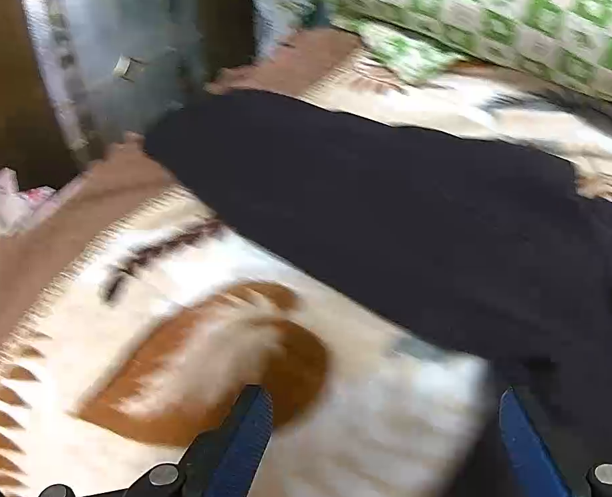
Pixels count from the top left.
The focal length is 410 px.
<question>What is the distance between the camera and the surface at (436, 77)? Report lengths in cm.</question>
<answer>46.7 cm</answer>
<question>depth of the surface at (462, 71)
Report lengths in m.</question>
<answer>0.460 m</answer>
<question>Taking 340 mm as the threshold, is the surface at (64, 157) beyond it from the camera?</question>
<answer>Yes</answer>
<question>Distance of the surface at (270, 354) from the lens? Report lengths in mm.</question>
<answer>215 mm</answer>
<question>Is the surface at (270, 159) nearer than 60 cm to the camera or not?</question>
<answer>Yes</answer>
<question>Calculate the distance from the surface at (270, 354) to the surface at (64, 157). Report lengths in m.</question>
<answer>0.713 m</answer>
